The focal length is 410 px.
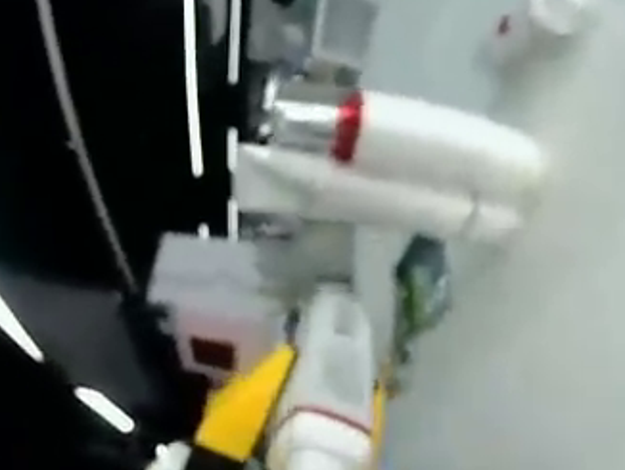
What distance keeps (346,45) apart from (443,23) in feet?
4.569

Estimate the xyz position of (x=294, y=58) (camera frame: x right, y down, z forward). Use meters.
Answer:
(-0.153, -1.648, 3.534)

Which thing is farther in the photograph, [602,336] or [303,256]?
[303,256]

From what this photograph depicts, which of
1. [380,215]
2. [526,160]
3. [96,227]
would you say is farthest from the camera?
[96,227]

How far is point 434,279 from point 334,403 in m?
0.289

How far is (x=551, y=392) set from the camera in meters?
0.181

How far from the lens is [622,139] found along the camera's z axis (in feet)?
0.504

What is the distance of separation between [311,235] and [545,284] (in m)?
3.415

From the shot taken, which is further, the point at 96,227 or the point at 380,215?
the point at 96,227

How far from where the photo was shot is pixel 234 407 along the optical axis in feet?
0.457

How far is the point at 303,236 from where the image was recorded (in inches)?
143.06

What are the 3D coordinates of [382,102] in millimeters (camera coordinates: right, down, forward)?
(39, -75, 218)

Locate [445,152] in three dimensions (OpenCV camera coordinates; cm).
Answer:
(7.4, -4.8, 21.9)

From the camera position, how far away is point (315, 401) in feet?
0.382

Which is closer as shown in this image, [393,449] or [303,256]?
[393,449]

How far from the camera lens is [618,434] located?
0.123 meters

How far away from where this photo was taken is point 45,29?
1.986 metres

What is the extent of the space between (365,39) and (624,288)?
1.832m

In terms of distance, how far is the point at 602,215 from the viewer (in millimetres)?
166

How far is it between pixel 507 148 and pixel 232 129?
4087 mm

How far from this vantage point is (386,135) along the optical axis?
0.703 ft

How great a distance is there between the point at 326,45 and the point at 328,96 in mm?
1623

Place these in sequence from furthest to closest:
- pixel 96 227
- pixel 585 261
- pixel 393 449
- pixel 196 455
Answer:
pixel 96 227 > pixel 393 449 > pixel 585 261 > pixel 196 455
